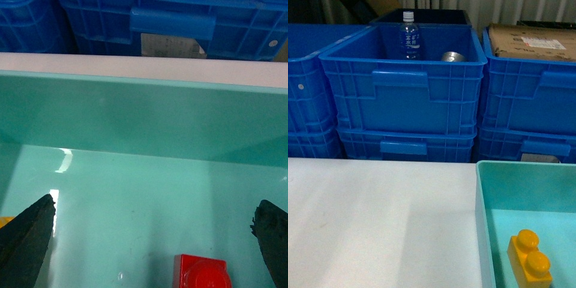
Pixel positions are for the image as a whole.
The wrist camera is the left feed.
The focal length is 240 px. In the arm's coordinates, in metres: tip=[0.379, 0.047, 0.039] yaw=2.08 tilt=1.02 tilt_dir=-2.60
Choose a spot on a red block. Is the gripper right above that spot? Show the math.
Red block: pixel (201, 273)
Going straight down, the gripper lands at: (150, 240)
Error right in the picture: about 0.029 m
Error up in the picture: about -0.026 m
Picture right, in the arm's axes = (cos(yaw), sin(yaw)) = (cos(2.08), sin(2.08)) = (-0.487, 0.873)
Picture up, in the arm's axes = (-sin(yaw), cos(yaw)) = (-0.873, -0.487)
Move = error right * picture right + error up * picture up = 0.029 * (-0.487, 0.873) + (-0.026) * (-0.873, -0.487) = (0.009, 0.038) m
New position = tip + move = (0.379, 0.047) + (0.009, 0.038) = (0.388, 0.085) m
Distance to move = sqrt(0.009^2 + 0.038^2) = 0.039 m
Lined up (within 0.02 m)? 0.039 >= 0.02, so no
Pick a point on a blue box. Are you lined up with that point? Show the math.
Blue box: pixel (99, 24)
Going straight down, the gripper lands at: (150, 240)
Error right in the picture: about -0.065 m
Error up in the picture: about 0.275 m
Picture right, in the arm's axes = (cos(yaw), sin(yaw)) = (cos(2.08), sin(2.08)) = (-0.487, 0.873)
Picture up, in the arm's axes = (-sin(yaw), cos(yaw)) = (-0.873, -0.487)
Move = error right * picture right + error up * picture up = -0.065 * (-0.487, 0.873) + 0.275 * (-0.873, -0.487) = (-0.208, -0.191) m
New position = tip + move = (0.379, 0.047) + (-0.208, -0.191) = (0.171, -0.144) m
Distance to move = sqrt((-0.208)^2 + (-0.191)^2) = 0.282 m
Lined up (within 0.02 m)? 0.282 >= 0.02, so no
